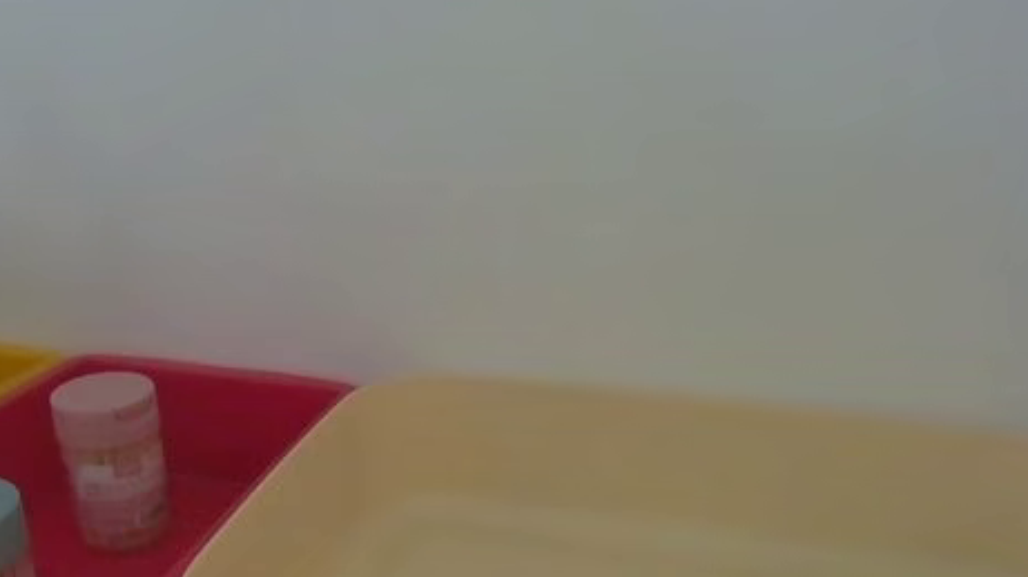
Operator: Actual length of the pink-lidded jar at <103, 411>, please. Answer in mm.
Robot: 90 millimetres
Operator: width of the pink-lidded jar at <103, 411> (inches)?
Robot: 1.8 inches
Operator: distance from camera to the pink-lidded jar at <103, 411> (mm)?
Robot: 412 millimetres
